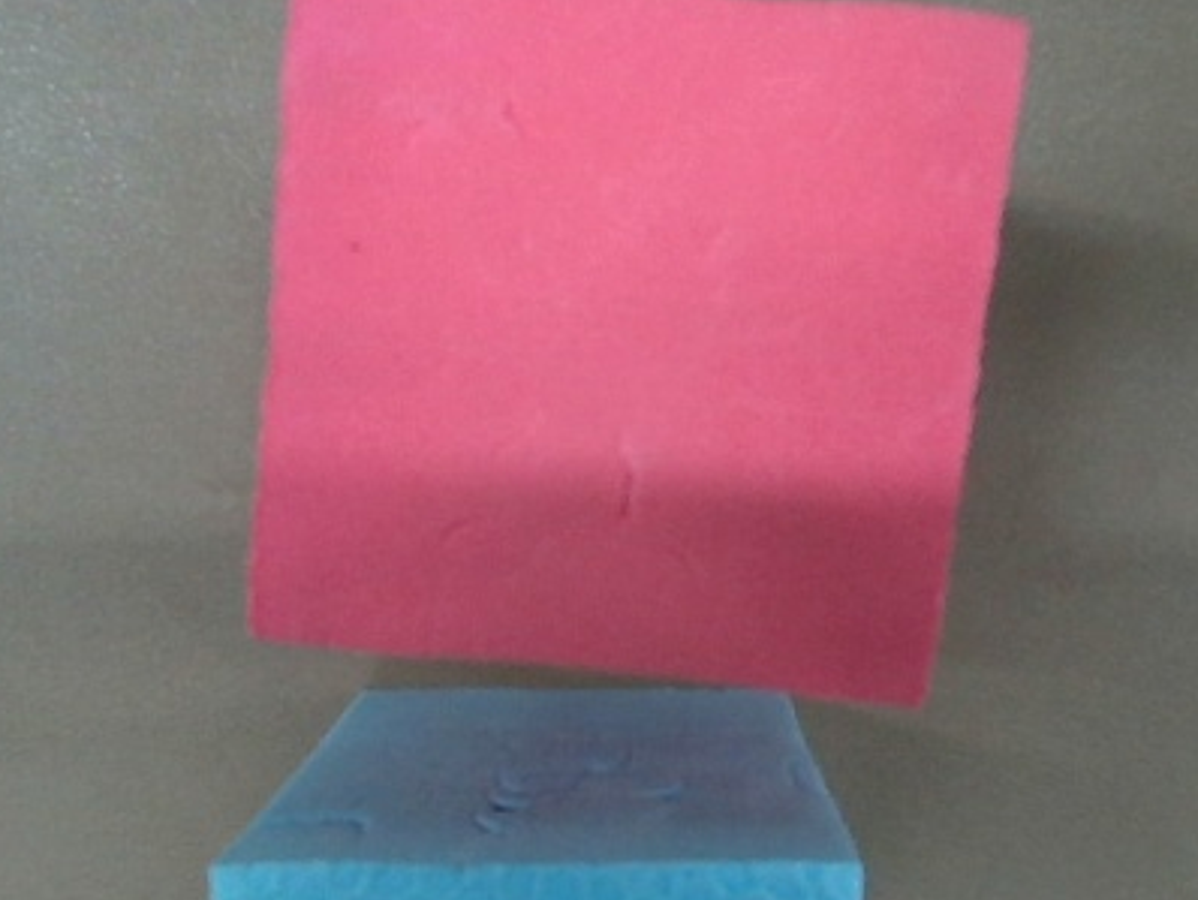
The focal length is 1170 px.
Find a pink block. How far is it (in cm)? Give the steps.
Position in the image: (636, 257)
Endpoints: (276, 287), (976, 366)
Apparent span = √((976 - 276)² + (366 - 287)²) = 704 px
Real span ≈ 6.0 cm
Distance = focal length · real span / apparent span = 1170 · 6.0 / 704 = 10.0 cm
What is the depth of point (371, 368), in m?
0.10
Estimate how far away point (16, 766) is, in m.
0.16
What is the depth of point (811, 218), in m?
0.10
